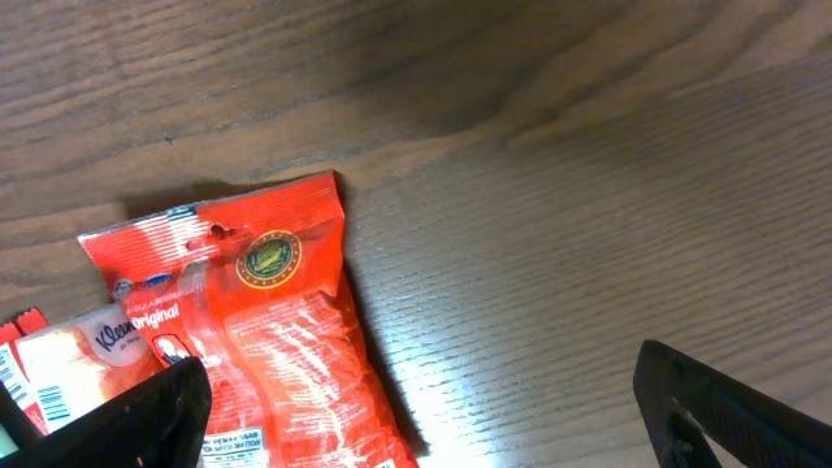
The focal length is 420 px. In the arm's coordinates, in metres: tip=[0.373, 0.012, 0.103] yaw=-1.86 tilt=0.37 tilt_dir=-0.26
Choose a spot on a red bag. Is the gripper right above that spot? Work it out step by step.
Red bag: at (221, 268)
Spot straight below the gripper: (416, 290)
Error right in the image ≈ -0.084 m
Error up in the image ≈ 0.015 m
Image right, in the arm's axes = (cos(yaw), sin(yaw)) = (cos(-1.86), sin(-1.86)) = (-0.285, -0.958)
Image up, in the arm's axes = (-sin(yaw), cos(yaw)) = (0.958, -0.285)
Move = error right · image right + error up · image up = -0.084 · (-0.285, -0.958) + 0.015 · (0.958, -0.285) = (0.038, 0.076) m
New position = tip + move = (0.373, 0.012) + (0.038, 0.076) = (0.411, 0.088) m
Length of the move = √(0.038² + 0.076²) = 0.085 m
Lined up (within 0.02 m)? 0.085 ≥ 0.02, so no
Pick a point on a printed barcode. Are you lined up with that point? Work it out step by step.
Printed barcode: at (56, 410)
Spot straight below the gripper: (416, 290)
Error right in the image ≈ -0.138 m
Error up in the image ≈ -0.038 m
Image right, in the arm's axes = (cos(yaw), sin(yaw)) = (cos(-1.86), sin(-1.86)) = (-0.285, -0.958)
Image up, in the arm's axes = (-sin(yaw), cos(yaw)) = (0.958, -0.285)
Move = error right · image right + error up · image up = -0.138 · (-0.285, -0.958) + (-0.038) · (0.958, -0.285) = (0.003, 0.143) m
New position = tip + move = (0.373, 0.012) + (0.003, 0.143) = (0.376, 0.155) m
Length of the move = √(0.003² + 0.143²) = 0.143 m
Lined up (within 0.02 m)? 0.143 ≥ 0.02, so no
